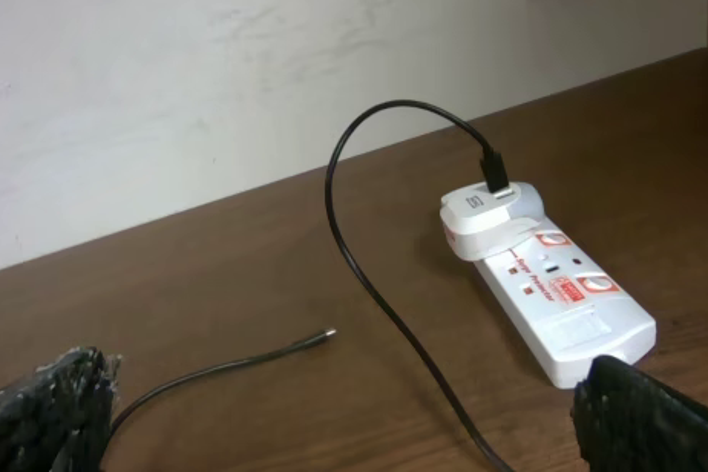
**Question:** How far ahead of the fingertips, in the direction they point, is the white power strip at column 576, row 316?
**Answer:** ~0.162 m

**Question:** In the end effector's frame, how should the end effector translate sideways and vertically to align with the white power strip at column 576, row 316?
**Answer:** 0.131 m right, 0.113 m down

